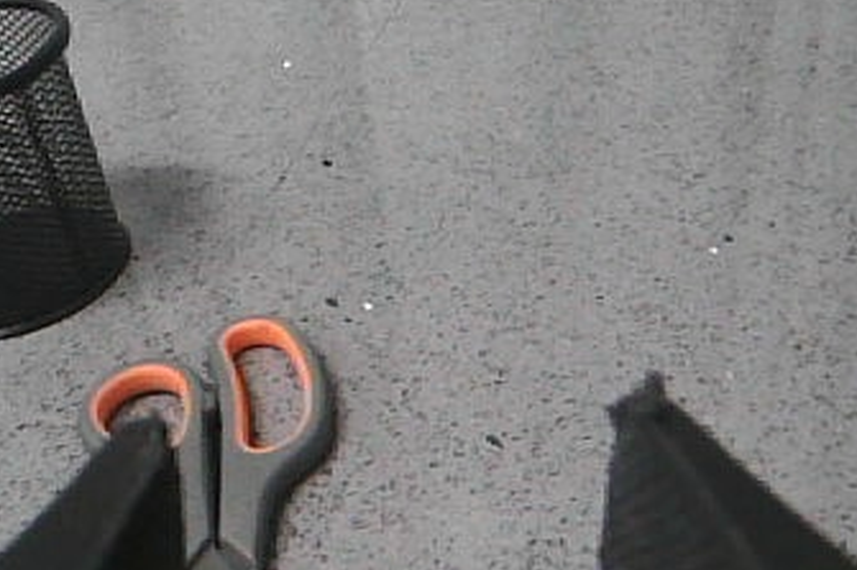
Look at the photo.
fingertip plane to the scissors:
207 mm
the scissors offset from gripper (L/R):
43 mm left
